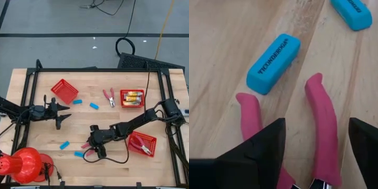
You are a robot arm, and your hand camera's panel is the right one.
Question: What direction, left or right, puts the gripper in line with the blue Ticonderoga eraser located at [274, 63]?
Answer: left

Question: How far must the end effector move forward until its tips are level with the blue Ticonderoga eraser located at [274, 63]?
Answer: 33 millimeters

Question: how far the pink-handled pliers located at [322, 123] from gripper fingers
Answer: 6 millimeters

